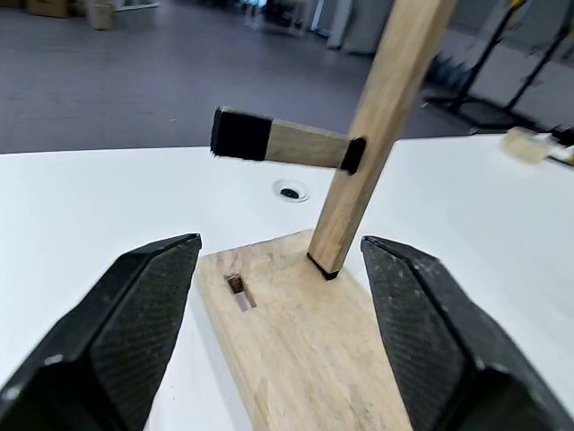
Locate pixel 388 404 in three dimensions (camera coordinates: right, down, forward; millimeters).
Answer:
(71, 121, 189)

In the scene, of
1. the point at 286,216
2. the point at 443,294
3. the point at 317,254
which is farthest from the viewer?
the point at 286,216

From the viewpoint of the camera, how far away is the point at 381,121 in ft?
0.62

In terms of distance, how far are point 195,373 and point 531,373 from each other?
20.6 cm

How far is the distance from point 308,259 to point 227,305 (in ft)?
0.31

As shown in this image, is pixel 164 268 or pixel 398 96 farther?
pixel 398 96

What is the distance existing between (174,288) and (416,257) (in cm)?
7.0

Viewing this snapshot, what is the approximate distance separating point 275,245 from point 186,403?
0.15 metres

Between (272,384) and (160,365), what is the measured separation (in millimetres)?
131

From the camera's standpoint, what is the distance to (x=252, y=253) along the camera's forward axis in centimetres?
26.8

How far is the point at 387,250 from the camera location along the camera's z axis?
0.08 m

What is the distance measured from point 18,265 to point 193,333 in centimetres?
16.6

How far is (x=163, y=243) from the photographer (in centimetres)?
8.3

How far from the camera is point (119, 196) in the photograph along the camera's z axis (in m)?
0.32

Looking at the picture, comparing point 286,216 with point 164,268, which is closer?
point 164,268

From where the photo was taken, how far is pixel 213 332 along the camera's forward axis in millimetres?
228

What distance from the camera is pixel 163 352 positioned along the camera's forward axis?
0.07 metres

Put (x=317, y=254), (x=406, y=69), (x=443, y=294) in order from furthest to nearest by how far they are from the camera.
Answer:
(x=317, y=254), (x=406, y=69), (x=443, y=294)

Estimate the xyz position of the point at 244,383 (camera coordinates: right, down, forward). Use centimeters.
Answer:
(-2.9, 10.4, 18.3)

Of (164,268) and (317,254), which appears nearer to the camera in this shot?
(164,268)

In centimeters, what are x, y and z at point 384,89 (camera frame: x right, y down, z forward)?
(6.5, -9.4, 18.2)

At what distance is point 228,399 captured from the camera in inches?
7.65

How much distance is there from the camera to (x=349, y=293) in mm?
254
